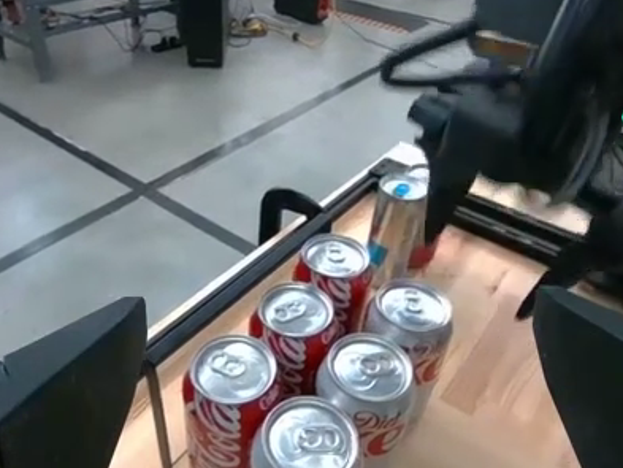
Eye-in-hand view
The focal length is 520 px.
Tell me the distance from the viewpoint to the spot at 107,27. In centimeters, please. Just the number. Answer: 407.8
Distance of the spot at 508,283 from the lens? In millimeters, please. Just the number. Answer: 676
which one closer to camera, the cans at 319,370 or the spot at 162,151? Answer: cans at 319,370
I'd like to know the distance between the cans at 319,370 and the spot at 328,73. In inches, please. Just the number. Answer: 140.7
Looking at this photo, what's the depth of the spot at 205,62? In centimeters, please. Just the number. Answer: 365.6
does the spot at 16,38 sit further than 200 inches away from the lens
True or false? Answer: False.
